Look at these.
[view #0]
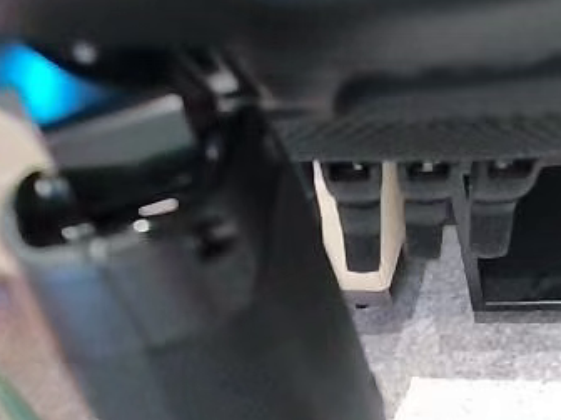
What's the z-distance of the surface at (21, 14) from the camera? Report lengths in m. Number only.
0.055
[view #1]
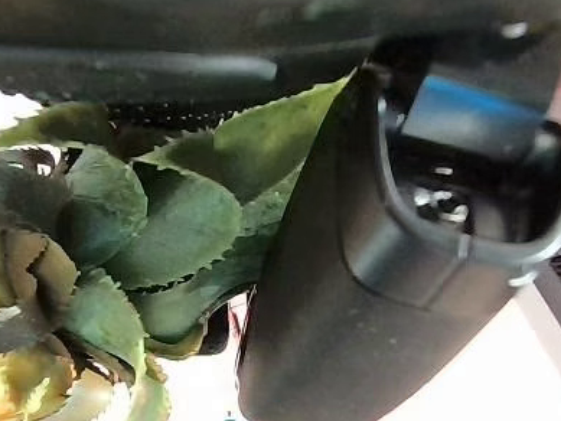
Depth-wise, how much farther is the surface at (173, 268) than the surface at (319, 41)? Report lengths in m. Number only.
0.021
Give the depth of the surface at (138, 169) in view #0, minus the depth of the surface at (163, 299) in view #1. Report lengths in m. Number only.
-0.024
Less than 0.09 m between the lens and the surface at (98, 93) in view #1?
yes
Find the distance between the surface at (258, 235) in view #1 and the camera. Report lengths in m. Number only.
0.076
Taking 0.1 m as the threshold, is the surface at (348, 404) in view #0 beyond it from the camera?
no
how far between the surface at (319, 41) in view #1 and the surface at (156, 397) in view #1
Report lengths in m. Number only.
0.068
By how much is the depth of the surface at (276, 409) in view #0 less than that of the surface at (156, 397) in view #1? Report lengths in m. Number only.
0.022
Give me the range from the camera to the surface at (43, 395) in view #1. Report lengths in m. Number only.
0.075
